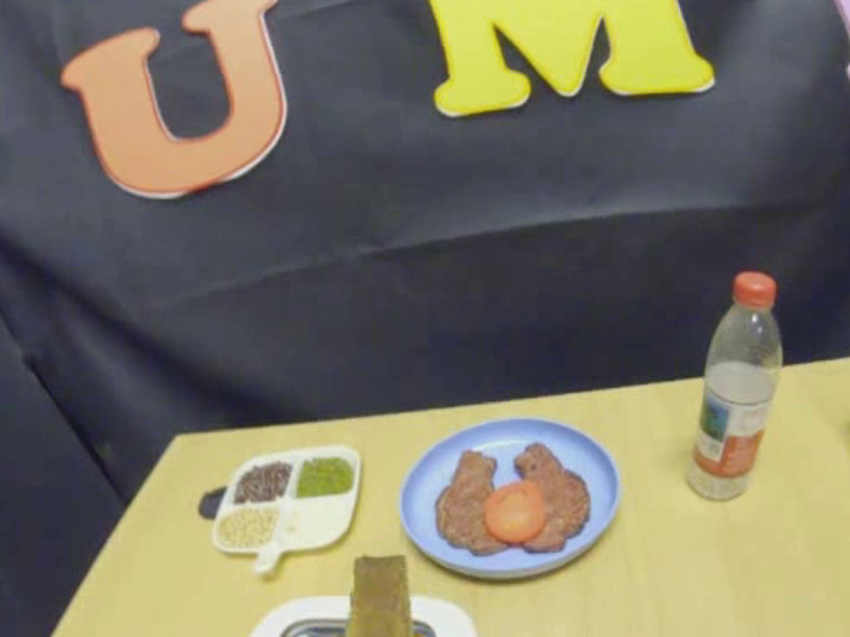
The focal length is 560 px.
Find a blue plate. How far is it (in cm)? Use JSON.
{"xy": [498, 438], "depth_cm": 59.0}
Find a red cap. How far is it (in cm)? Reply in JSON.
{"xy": [751, 289], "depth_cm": 34.0}
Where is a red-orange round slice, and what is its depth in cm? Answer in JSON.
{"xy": [514, 503], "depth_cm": 49.3}
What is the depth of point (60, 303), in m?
0.732
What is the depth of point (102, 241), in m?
0.681
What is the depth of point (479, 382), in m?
0.787
